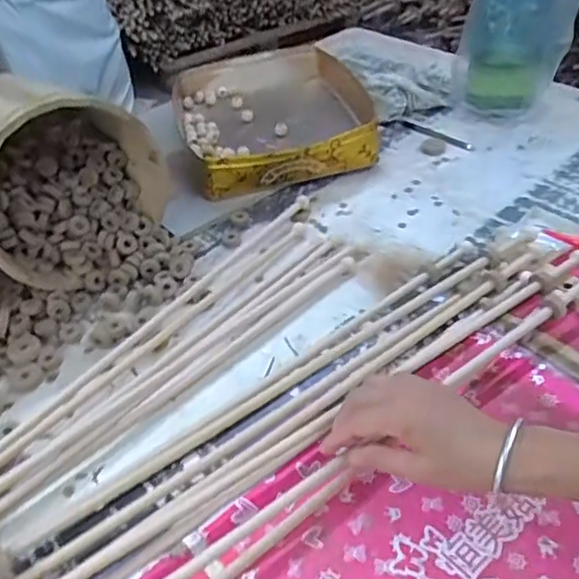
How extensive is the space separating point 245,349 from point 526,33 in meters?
0.59

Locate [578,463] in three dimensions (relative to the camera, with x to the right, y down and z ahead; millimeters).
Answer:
(192, 115, 386)

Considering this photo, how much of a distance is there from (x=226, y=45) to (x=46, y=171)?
7.373 ft

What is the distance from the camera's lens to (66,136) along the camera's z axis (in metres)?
0.76

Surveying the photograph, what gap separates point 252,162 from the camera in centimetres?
79.0

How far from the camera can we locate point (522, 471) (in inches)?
15.67

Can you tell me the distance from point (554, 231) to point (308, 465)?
0.41 meters

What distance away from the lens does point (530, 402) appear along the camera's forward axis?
53.6cm

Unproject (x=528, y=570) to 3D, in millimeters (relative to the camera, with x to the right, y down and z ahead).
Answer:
(177, 208, 428)

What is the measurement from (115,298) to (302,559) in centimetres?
37.3

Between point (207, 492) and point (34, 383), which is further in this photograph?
point (34, 383)

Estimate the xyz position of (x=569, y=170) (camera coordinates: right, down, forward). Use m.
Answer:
(0.383, -0.163, 0.799)

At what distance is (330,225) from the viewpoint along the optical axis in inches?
30.44

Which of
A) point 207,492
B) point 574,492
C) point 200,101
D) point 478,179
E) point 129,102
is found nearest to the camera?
point 574,492

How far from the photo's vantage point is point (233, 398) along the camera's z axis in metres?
0.58

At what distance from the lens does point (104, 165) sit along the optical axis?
29.97 inches

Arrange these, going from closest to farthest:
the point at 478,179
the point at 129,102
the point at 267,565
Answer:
the point at 267,565 < the point at 478,179 < the point at 129,102

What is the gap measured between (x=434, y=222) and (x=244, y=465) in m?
0.41

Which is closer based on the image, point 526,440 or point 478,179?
point 526,440

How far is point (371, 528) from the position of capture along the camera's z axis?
46.1 centimetres

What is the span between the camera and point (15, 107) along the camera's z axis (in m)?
0.61

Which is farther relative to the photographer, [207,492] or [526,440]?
[207,492]

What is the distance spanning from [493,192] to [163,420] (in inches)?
20.30
